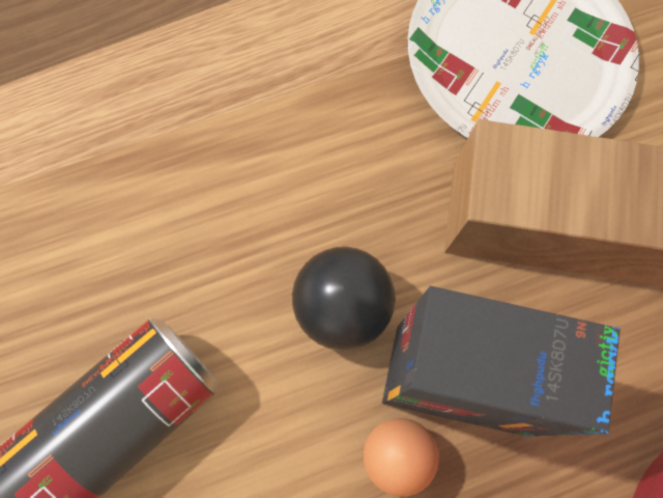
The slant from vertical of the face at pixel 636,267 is 0 deg.
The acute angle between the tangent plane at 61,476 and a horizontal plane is 23 deg.
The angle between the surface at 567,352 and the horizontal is 0 deg.
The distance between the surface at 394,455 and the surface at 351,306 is 8 centimeters.
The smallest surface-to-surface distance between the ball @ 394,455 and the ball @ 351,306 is 4 centimeters.
